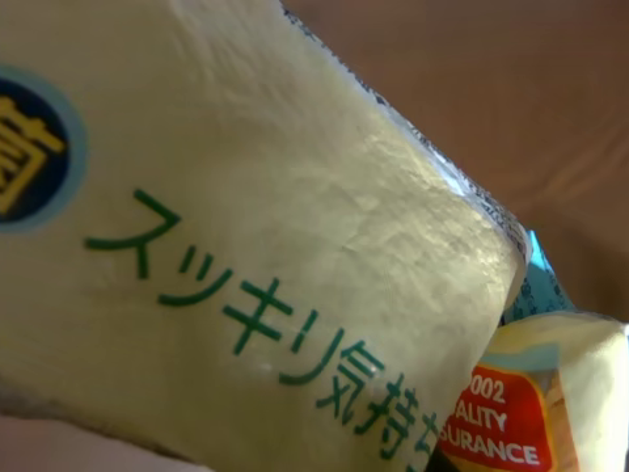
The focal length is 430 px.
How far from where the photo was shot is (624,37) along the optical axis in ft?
1.519

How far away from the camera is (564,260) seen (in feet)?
1.304

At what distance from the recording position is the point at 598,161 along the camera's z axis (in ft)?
1.392

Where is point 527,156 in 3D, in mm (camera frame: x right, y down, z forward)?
(213, -79, 409)

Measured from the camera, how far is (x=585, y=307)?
0.394 metres

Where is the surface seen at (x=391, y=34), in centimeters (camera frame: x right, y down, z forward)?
(7.4, -19.3, 40.2)

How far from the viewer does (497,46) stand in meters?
0.425

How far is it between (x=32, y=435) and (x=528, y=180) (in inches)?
17.89

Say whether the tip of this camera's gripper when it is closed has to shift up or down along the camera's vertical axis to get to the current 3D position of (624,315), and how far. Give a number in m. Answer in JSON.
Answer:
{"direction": "down", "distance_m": 0.046}

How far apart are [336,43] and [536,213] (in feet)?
0.820

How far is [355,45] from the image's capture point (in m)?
0.393

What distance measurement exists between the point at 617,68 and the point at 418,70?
249 mm

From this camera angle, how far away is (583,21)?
45.5cm

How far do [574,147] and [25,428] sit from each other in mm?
527

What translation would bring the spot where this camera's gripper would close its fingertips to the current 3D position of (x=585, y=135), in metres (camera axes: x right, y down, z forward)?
(0.280, -0.140, 0.332)

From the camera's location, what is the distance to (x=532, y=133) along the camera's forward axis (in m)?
0.414

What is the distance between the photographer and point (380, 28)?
0.401 metres

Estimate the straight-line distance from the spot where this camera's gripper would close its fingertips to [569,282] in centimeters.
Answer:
38.6

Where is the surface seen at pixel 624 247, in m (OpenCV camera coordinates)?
(0.322, 0.012, 0.416)

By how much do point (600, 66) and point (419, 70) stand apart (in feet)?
0.734

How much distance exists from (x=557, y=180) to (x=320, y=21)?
27.8cm
